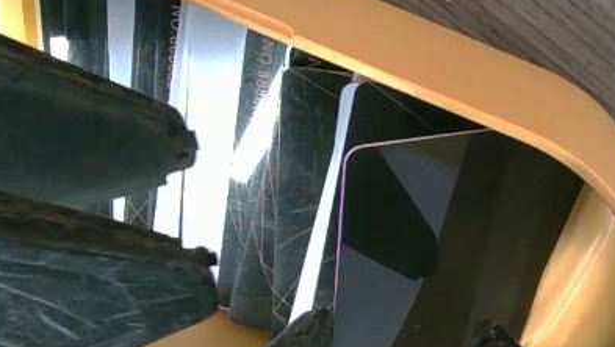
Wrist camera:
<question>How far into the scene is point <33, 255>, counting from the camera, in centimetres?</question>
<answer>It's roughly 9.2 centimetres from the lens.</answer>
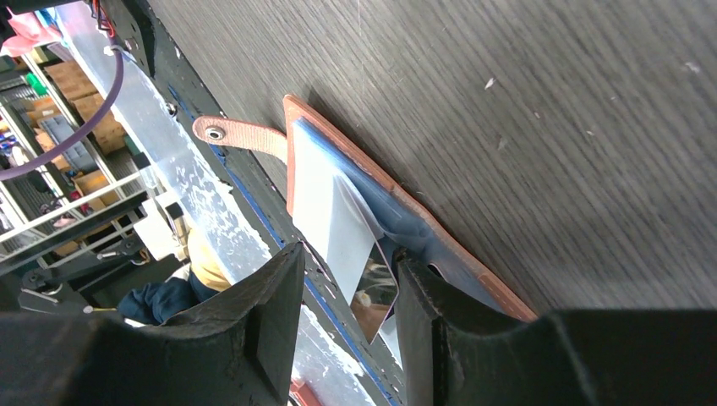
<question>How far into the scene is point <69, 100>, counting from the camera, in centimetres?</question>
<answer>It's roughly 332.0 centimetres from the lens.</answer>
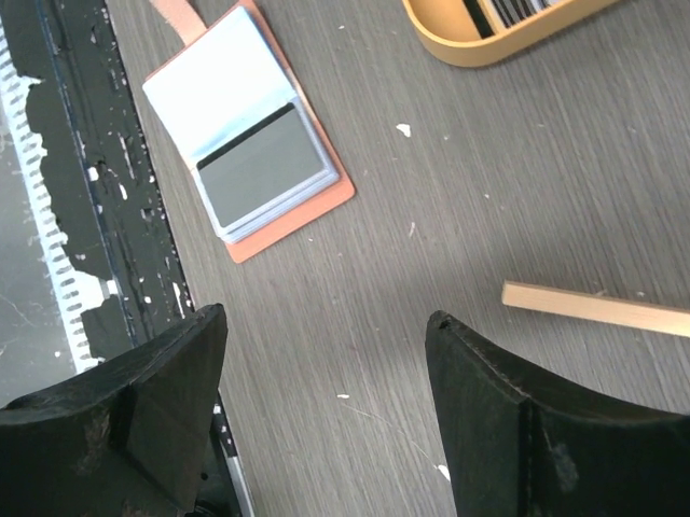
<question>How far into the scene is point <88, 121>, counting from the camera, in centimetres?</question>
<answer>It's roughly 37.4 centimetres from the lens.</answer>
